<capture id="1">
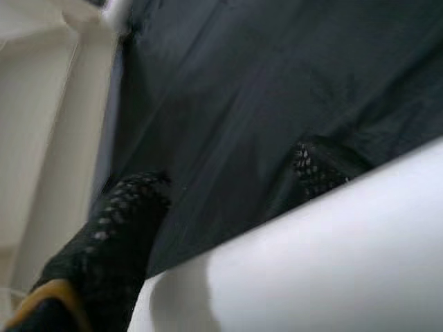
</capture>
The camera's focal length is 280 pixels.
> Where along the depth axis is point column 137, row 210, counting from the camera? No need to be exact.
7 cm
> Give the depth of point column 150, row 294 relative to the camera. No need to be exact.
8 cm
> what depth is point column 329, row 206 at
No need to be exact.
7 cm
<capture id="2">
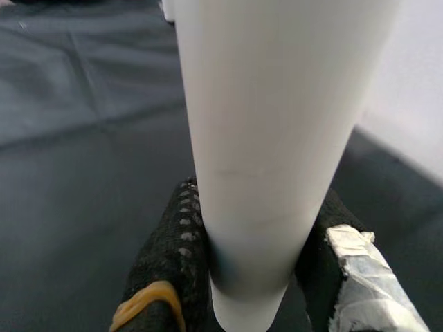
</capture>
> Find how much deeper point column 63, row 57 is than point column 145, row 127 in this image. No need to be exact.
12 cm
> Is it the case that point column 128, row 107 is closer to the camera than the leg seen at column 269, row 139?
No
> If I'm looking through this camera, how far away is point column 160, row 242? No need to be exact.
6 cm
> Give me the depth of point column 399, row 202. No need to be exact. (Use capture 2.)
22 cm
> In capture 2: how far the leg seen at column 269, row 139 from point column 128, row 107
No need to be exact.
27 cm
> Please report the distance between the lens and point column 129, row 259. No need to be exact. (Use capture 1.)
7 cm
